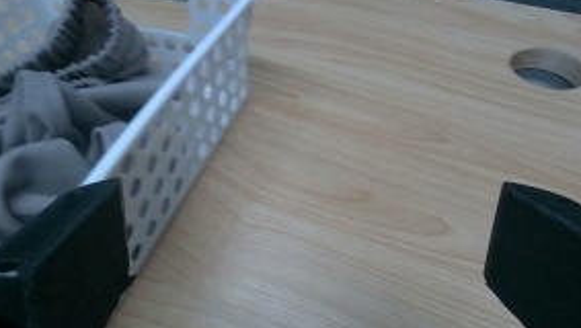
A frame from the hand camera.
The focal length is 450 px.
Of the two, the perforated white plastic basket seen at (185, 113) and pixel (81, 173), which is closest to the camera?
pixel (81, 173)
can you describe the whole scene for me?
a light wood-grain tabletop fills most of the view, with a round hole near the upper right. on the left there's a white perforated basket with crumpled gray cloth in it. two dark gripper fingers poke in from the left and right edges.
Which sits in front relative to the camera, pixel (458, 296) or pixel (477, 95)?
pixel (458, 296)
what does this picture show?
a white plastic basket with holes in its sides, holding gray fabric, sits on a light wood-grain surface between two dark gripper fingers.
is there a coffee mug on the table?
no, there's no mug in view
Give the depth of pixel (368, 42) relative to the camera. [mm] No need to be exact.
~348 millimeters
